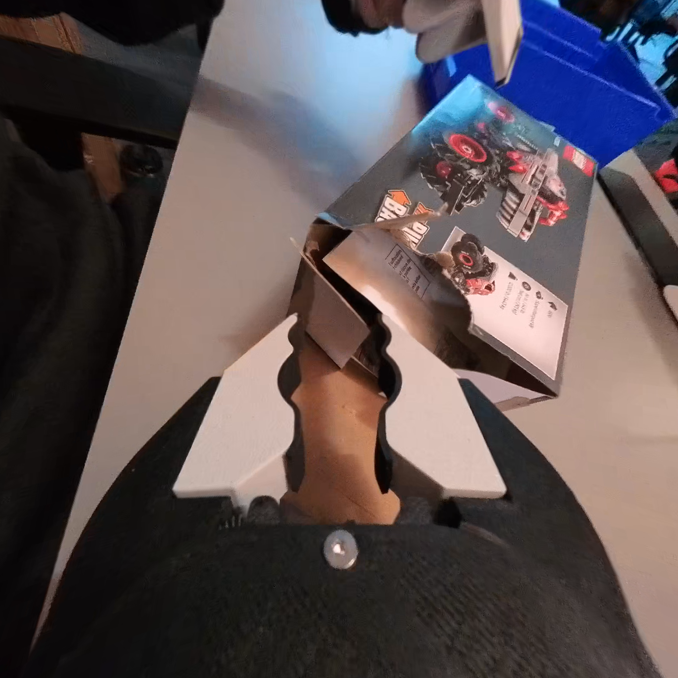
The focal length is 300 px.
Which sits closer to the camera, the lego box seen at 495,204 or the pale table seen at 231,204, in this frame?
lego box
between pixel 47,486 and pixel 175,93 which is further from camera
pixel 175,93
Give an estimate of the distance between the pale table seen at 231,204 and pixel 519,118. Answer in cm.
25.4
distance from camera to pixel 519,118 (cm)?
25.4
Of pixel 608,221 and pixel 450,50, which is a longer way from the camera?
pixel 608,221
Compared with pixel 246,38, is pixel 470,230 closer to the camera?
Yes.
